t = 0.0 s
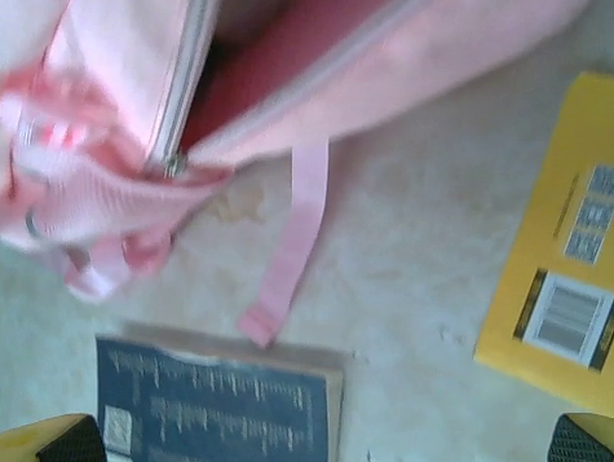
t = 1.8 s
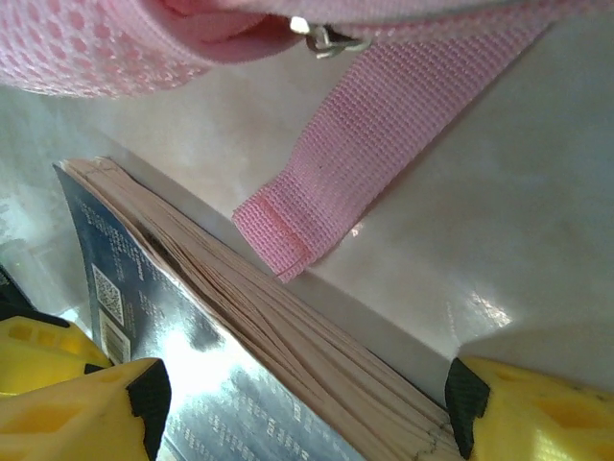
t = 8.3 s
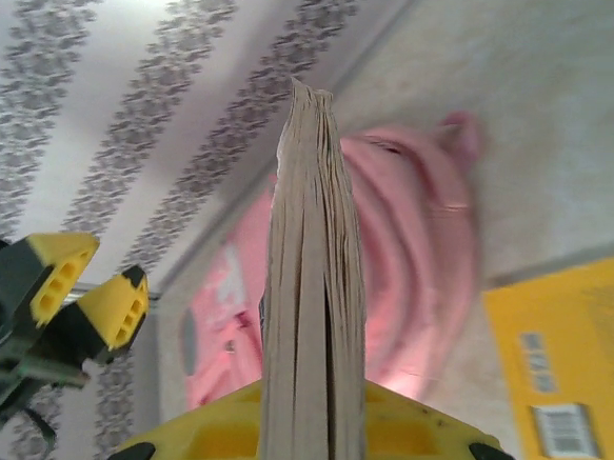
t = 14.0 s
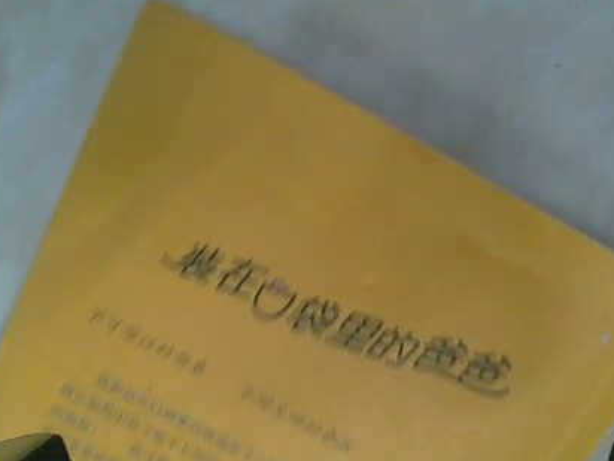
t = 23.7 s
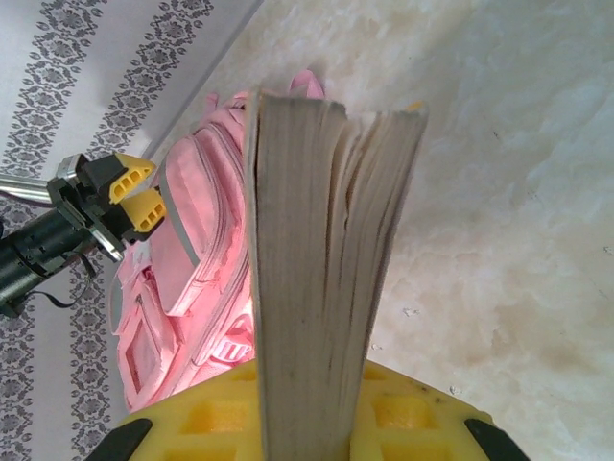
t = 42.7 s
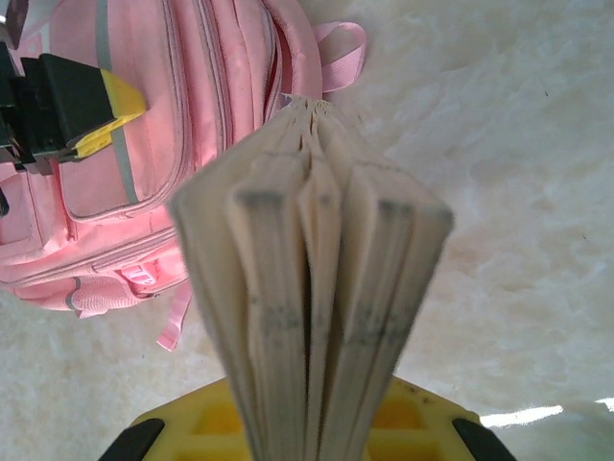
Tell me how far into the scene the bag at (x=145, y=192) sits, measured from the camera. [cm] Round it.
30 cm.

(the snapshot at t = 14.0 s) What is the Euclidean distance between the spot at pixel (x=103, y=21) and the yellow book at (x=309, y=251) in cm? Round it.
8 cm.

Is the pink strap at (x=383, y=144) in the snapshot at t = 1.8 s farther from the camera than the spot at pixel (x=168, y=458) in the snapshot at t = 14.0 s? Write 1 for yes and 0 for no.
0

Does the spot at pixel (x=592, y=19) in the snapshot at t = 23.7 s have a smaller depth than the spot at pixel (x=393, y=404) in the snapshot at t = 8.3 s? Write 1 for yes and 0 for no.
0

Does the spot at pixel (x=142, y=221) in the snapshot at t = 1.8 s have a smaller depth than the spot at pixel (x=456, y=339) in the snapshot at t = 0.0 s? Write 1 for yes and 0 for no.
1

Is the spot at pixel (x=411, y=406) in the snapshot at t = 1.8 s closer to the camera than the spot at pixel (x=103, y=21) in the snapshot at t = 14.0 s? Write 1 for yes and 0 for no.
1

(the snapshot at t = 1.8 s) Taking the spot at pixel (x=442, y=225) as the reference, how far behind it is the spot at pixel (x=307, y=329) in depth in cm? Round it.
3 cm.

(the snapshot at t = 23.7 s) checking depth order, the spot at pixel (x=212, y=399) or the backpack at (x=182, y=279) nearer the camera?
The spot at pixel (x=212, y=399).

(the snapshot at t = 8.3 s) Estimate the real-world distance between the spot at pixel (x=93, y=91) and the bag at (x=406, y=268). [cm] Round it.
49 cm.

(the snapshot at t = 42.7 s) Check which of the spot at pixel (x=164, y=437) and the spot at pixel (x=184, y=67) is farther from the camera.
The spot at pixel (x=184, y=67).

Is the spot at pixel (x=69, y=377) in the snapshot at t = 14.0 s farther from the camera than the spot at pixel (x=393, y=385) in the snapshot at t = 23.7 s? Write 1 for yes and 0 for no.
1

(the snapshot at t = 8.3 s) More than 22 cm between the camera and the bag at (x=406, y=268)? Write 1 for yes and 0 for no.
1

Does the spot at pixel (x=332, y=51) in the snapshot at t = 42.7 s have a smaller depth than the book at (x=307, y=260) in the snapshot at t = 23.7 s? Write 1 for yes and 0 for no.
0

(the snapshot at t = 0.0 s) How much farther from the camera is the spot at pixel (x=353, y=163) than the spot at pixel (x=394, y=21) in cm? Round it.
11 cm.

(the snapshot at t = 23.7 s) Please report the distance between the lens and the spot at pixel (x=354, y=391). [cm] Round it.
6 cm.

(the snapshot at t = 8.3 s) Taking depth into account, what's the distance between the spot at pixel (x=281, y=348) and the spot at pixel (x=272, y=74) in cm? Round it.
58 cm.

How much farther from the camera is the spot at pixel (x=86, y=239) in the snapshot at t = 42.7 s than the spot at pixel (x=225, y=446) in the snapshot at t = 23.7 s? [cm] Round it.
31 cm.

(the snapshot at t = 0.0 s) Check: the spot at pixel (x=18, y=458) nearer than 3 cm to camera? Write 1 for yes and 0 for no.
0

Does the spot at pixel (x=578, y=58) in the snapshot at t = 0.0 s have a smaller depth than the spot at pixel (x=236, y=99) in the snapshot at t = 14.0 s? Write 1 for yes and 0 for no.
0

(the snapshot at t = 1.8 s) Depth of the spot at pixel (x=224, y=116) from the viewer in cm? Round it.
12 cm.

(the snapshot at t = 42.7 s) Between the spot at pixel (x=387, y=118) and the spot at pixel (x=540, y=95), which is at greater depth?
The spot at pixel (x=387, y=118).

